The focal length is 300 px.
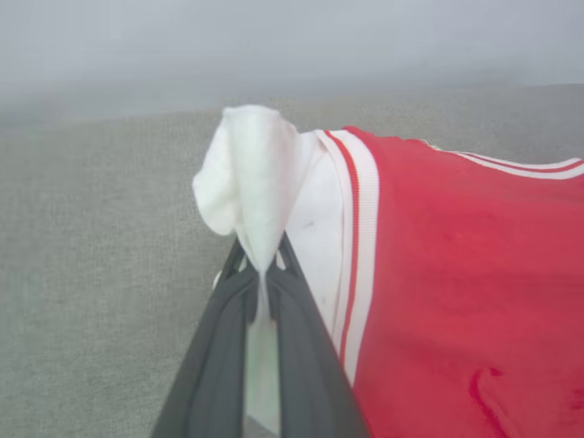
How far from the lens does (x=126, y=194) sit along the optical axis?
0.806ft

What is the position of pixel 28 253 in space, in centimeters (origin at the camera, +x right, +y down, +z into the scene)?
(-20.2, 2.7, 21.3)

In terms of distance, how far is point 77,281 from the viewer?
0.691 ft

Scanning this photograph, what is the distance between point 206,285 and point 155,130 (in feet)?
0.54

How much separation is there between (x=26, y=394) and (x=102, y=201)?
5.69 inches

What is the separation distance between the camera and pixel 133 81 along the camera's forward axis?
40.5 cm

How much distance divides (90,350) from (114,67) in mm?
362

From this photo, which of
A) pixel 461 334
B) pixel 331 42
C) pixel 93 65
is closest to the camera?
pixel 461 334

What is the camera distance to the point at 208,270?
229mm

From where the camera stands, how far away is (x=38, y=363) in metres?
0.19

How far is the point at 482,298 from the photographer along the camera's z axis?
223mm

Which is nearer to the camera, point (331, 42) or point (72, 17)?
point (72, 17)

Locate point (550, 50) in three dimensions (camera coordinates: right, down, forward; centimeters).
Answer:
(47.7, -31.1, 53.9)

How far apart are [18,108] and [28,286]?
0.35 metres

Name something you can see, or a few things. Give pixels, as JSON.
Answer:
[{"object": "garment", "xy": [496, 274]}]

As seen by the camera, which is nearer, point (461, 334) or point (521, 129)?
point (461, 334)

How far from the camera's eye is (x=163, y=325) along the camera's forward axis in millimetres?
209

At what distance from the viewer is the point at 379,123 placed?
33.4cm
